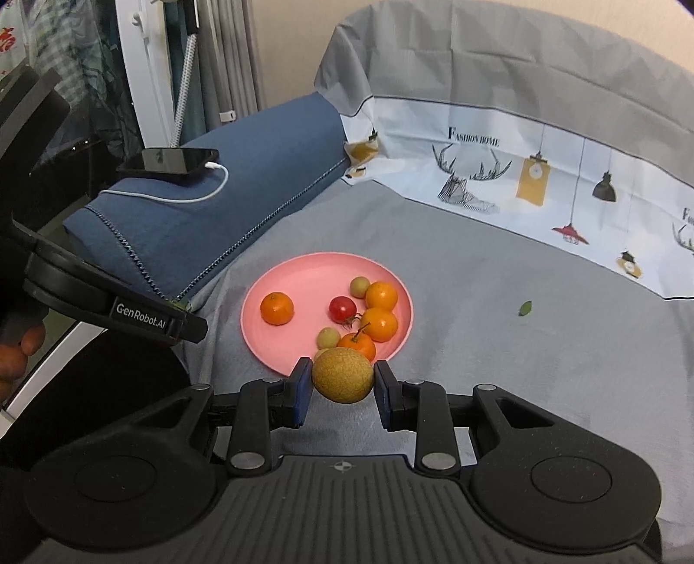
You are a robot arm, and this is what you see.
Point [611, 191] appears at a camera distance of 0.487 meters.
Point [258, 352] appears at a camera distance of 0.331 meters.
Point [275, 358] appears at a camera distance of 0.345 meters.
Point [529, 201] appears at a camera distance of 0.568 meters.
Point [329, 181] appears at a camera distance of 0.646 meters.
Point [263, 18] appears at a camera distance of 0.786 meters.
